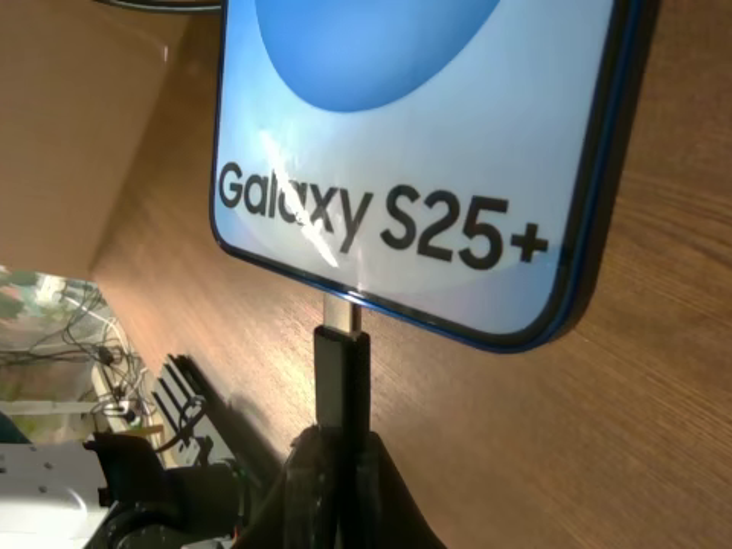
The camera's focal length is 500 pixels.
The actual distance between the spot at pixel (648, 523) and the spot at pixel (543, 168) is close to 11.5 inches.
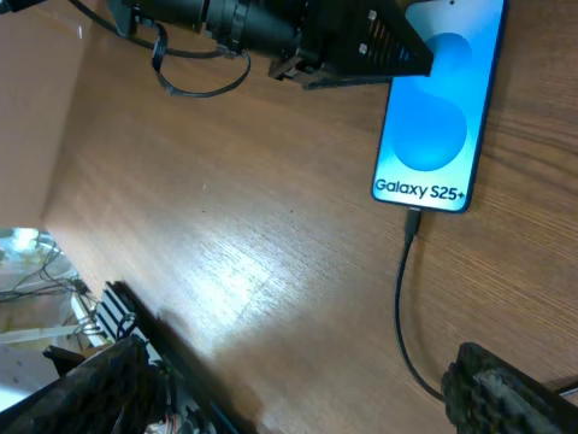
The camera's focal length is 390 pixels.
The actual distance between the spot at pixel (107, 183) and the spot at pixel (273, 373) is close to 17.0 inches.
